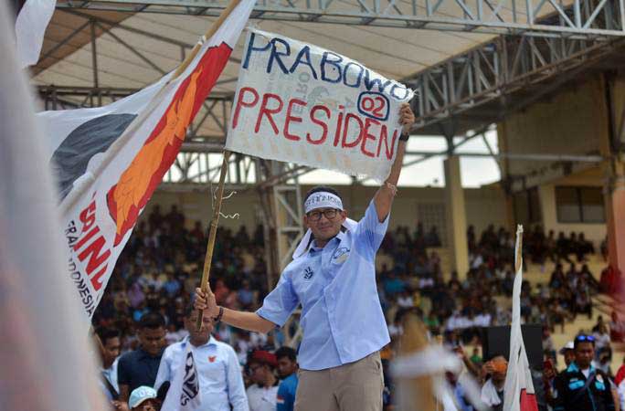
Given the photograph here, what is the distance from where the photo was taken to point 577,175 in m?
35.2

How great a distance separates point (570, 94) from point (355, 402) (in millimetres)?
27766

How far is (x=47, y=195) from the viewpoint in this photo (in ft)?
4.15

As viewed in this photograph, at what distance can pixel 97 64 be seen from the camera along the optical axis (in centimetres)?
1928

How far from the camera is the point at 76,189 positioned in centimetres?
502

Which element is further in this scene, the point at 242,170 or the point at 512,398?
the point at 242,170

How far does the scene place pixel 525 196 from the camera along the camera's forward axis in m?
36.0

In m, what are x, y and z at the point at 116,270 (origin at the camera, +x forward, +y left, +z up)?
(25.66, 4.40, -1.47)

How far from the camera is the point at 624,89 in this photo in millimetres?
29125

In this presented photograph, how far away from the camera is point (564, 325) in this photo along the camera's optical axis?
2792 cm

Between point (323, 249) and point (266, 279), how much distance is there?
68.3 feet

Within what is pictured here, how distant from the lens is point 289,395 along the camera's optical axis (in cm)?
907

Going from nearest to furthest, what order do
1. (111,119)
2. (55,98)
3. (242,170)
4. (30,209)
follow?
(30,209) → (111,119) → (55,98) → (242,170)

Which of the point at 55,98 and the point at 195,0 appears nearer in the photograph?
the point at 195,0

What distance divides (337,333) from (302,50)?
1528 millimetres

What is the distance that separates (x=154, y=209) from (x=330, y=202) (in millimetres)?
26554

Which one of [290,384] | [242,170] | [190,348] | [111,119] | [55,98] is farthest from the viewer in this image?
[242,170]

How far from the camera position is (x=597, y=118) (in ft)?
99.9

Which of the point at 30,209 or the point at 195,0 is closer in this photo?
the point at 30,209

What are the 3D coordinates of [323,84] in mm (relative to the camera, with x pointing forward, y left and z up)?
(6047, -60, 641)

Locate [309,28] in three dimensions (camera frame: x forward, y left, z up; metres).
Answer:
(17.30, 0.05, 2.68)

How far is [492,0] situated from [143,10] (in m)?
5.21

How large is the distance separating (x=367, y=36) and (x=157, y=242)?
1368 cm
